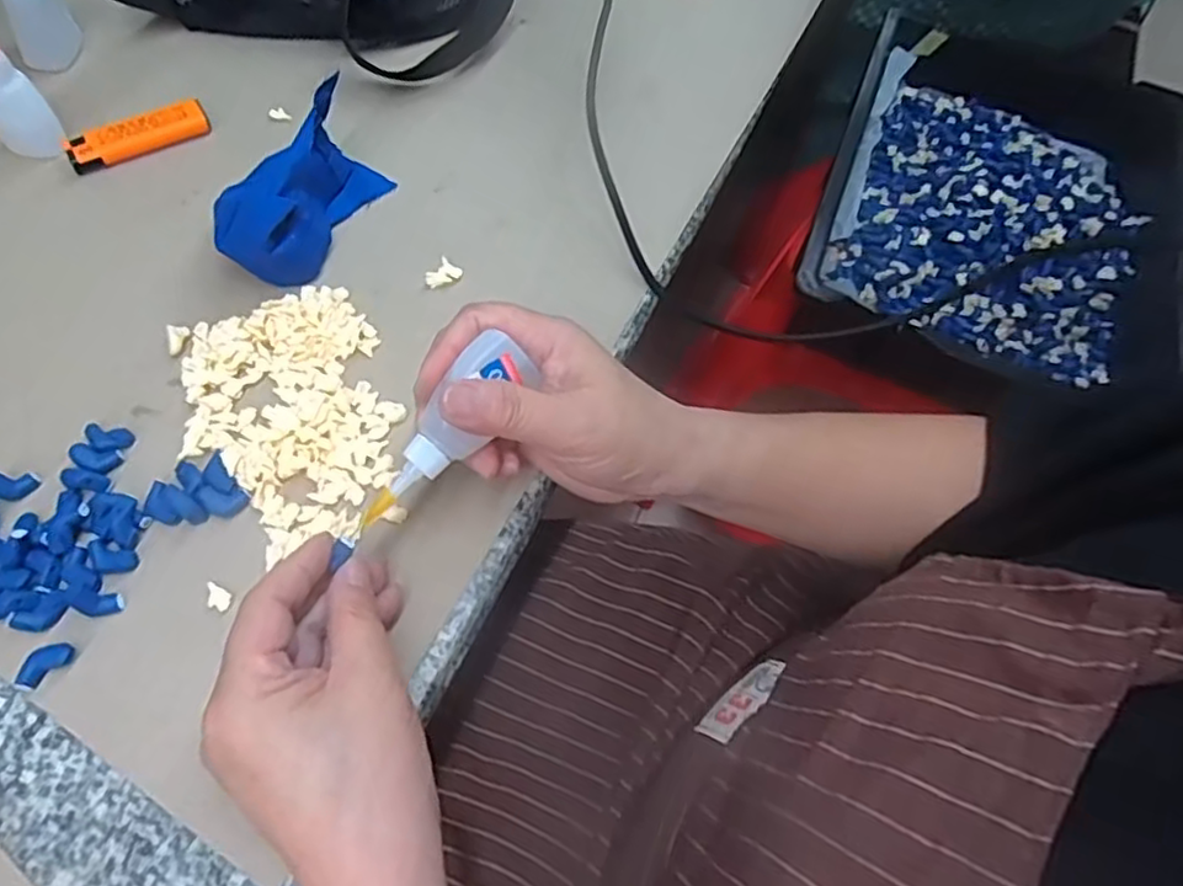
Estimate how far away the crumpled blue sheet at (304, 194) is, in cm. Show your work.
Edges: (337, 84), (213, 220)
Physical size ~ 9.8 cm
Apparent size = sqrt((337 - 213)**2 + (220 - 84)**2) = 184 px
Focal length ~ 770 px
Depth = focal length * physical size / apparent size = 770 * 9.8 / 184 = 41.0 cm
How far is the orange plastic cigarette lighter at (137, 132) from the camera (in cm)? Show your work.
Edges: (67, 159), (206, 115)
Physical size ~ 8.7 cm
Apparent size = sqrt((206 - 67)**2 + (159 - 115)**2) = 146 px
Depth = focal length * physical size / apparent size = 770 * 8.7 / 146 = 45.9 cm
